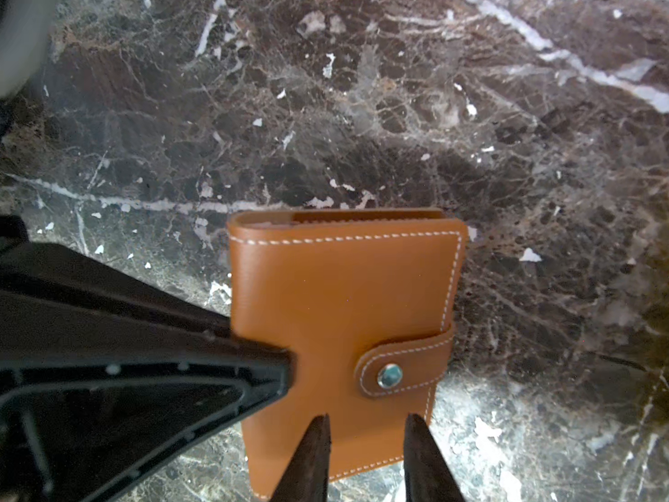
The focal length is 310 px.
| closer to viewer the spot at pixel (208, 295) vs the card holder @ (342, 296) | card holder @ (342, 296) |
| depth order the spot at pixel (634, 60) vs the spot at pixel (66, 285) - farther | spot at pixel (634, 60) |
| the spot at pixel (113, 25) depth (inches) | 9.1 |
| point-to-point distance the spot at pixel (521, 276)–the card holder @ (342, 296) (inches) | 3.5 |
| which farther the spot at pixel (414, 76) vs the spot at pixel (521, 276) | spot at pixel (414, 76) |
| the spot at pixel (467, 25) camera range (inches) | 5.7 |
